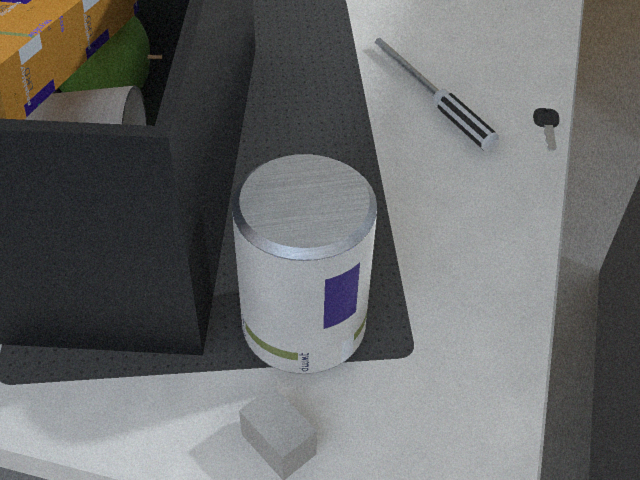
Prompt: As seen in the photo, which lies farther from the camera: the spot at 299,185 or the key @ 548,123?
Response: key @ 548,123

Prompt: Which is the far one, the screwdriver @ 448,104 or the block @ 278,432?
Response: screwdriver

Prompt: the depth at the spot at 474,187? Use mm.
Response: 586

Prompt: The spot at 244,165 or the spot at 50,183, which one's closer?
Response: spot at 50,183

